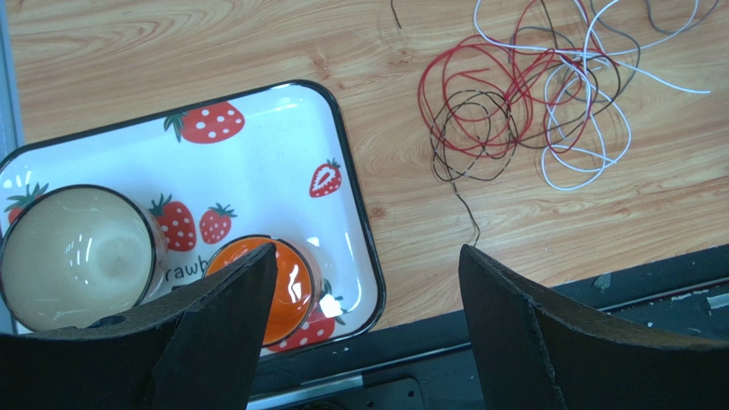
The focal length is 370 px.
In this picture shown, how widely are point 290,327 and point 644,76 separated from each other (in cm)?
45.0

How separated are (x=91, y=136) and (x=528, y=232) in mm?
461

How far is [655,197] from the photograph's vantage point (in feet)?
1.273

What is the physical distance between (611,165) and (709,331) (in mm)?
193

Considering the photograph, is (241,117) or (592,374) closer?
(592,374)

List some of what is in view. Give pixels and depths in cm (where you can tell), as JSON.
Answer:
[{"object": "cream bowl", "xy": [77, 256], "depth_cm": 34.6}, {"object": "strawberry-print tray", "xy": [257, 154], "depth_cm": 38.4}, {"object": "orange bowl", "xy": [295, 282]}]

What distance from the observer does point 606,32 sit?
40.7cm

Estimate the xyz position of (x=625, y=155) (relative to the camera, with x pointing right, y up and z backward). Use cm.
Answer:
(27.4, 5.7, -39.2)

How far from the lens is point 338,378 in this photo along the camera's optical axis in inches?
14.49

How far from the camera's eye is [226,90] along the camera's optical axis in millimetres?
395

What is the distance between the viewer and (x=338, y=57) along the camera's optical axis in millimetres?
400

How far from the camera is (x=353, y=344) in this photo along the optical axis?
1.230 feet

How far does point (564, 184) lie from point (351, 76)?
0.833 feet

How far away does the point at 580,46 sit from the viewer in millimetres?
405

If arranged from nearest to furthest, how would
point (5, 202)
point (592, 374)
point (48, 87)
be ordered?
point (592, 374) < point (5, 202) < point (48, 87)

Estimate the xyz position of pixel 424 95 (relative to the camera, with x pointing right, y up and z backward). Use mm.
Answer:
(58, 122, -397)

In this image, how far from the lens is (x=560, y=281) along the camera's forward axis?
378 millimetres
